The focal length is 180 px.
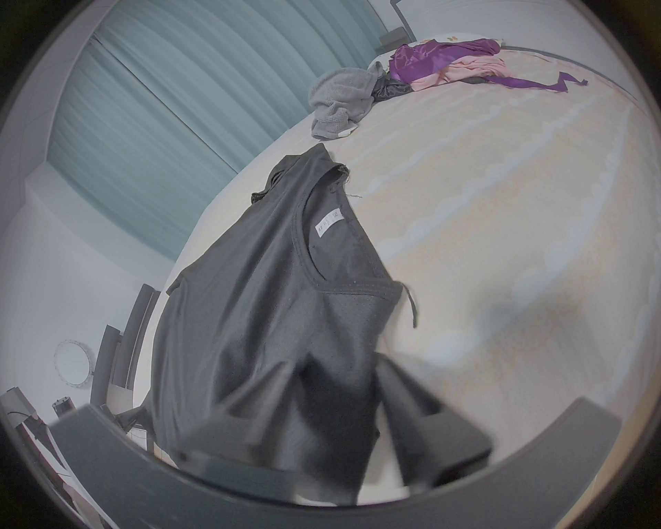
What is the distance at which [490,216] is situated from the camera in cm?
9.0

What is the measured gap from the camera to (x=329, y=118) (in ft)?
0.905

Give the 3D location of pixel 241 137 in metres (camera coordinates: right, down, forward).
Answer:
(-0.715, -1.025, 1.159)

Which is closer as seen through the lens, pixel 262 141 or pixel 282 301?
pixel 282 301

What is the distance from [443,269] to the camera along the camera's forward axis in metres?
0.095

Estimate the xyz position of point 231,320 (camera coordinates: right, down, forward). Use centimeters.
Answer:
(-10.9, 6.1, 17.8)

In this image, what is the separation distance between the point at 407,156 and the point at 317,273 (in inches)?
6.20

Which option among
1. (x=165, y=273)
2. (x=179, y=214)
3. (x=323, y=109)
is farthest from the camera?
(x=165, y=273)

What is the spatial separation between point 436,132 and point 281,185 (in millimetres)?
249

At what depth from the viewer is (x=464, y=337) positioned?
0.072 meters

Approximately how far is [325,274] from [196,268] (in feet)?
1.339

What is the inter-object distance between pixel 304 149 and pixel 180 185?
169.8 cm

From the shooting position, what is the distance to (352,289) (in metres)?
0.116

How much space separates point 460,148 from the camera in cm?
13.0

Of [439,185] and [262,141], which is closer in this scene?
[439,185]

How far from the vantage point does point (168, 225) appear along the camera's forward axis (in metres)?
1.555

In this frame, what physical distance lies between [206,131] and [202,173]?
387 millimetres

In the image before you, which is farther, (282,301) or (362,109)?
(362,109)

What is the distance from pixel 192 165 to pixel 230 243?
1595 mm

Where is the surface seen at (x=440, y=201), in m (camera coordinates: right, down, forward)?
(0.084, -0.048, 0.118)

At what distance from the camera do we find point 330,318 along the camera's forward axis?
127mm

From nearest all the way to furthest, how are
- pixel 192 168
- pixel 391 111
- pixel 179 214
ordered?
1. pixel 391 111
2. pixel 192 168
3. pixel 179 214

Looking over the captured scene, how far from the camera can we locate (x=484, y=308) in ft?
0.238
